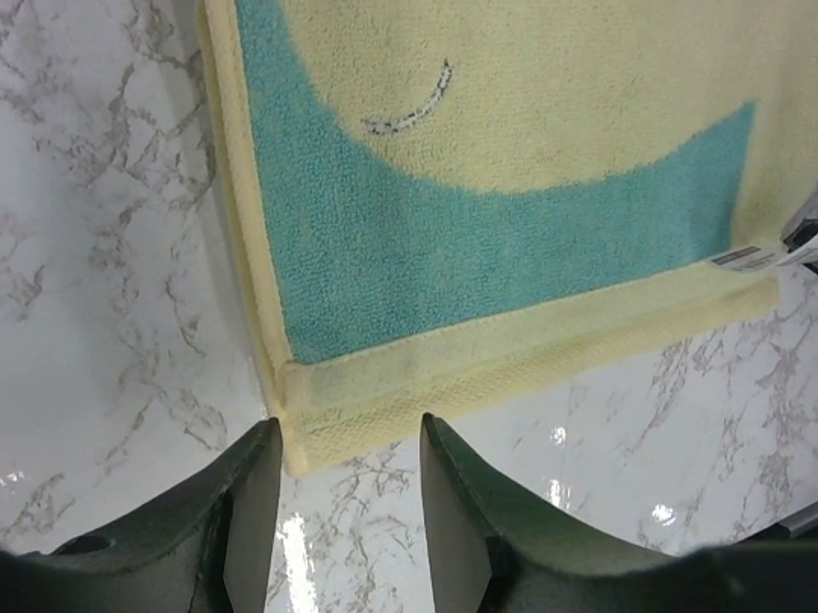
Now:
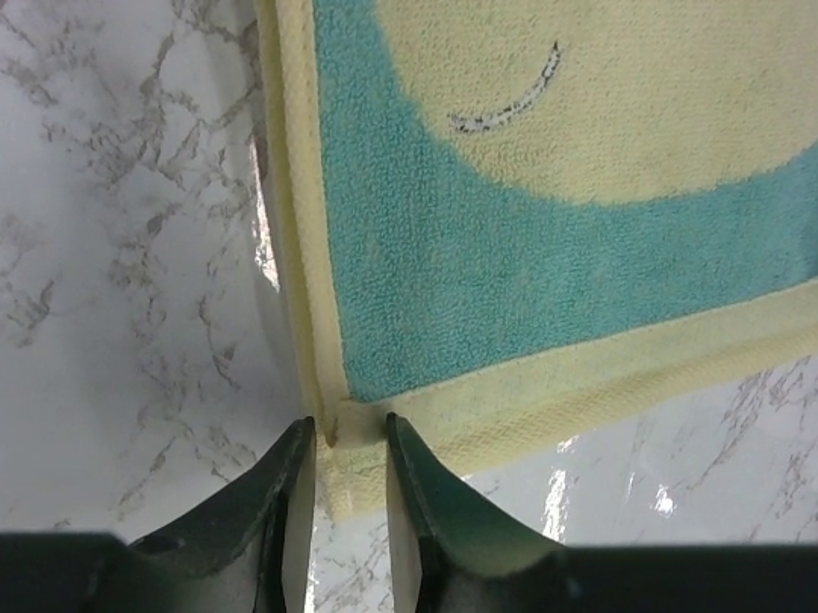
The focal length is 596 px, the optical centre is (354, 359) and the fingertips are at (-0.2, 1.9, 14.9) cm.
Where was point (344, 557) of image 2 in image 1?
[309, 513]
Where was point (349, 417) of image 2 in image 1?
[295, 379]
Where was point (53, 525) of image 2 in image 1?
[49, 479]
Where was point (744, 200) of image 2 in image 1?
[632, 189]
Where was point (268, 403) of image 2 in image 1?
[231, 367]
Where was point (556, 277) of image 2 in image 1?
[469, 256]
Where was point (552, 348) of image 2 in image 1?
[471, 319]
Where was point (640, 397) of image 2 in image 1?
[563, 365]
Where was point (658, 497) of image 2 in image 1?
[600, 458]
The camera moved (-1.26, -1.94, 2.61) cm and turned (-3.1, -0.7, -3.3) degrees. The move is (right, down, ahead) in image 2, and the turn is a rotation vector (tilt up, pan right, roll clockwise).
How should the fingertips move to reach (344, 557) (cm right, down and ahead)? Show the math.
Same point in image 1: (309, 513)
Lens distortion: small
Without the rotation = (309, 513) rotated by (3.1, 0.7, 3.3) degrees = (309, 476)
Disparity in y = 476 − 557 = -81 px
Pixels from centre = 476 − 359 = 117 px
Depth = (focal length × move down − pixels from centre × move ahead) / disparity = (596 × (-1.94) − 117 × 2.61) / (-81) = (-1156.24 − 305.37) / (-81) = -1461.61 / (-81) = 18.0 cm
Right of the camera = (x − centre x) × depth / focal length = (344 − 354) × 18.0 / 596 = -0.3 cm
Down from the camera = (y − centre y) × depth / focal length = (557 − 359) × 18.0 / 596 = 6.0 cm
Offset = (right, down, depth) − fingertips = (-0.3, 6.0, 18.0) − (-0.2, 1.9, 14.9) = (-0.1, 4.1, 3.1) cm
Would closing now pinch that exact spot? no
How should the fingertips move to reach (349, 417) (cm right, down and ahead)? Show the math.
Same point in image 1: (295, 379)
Lens distortion: small
Without the rotation = (295, 379) rotated by (3.1, 0.7, 3.3) degrees = (302, 344)
Disparity in y = 344 − 417 = -73 px
Pixels from centre = 344 − 359 = -15 px
Depth = (focal length × move down − pixels from centre × move ahead) / disparity = (596 × (-1.94) − (-15) × 2.61) / (-73) = (-1156.24 − (-39.15)) / (-73) = -1117.09 / (-73) = 15.3 cm
Right of the camera = (x − centre x) × depth / focal length = (349 − 354) × 15.3 / 596 = -0.1 cm
Down from the camera = (y − centre y) × depth / focal length = (417 − 359) × 15.3 / 596 = 1.5 cm
Offset = (right, down, depth) − fingertips = (-0.1, 1.5, 15.3) − (-0.2, 1.9, 14.9) = (0.1, -0.4, 0.4) cm
Would closing now pinch that exact spot? maybe
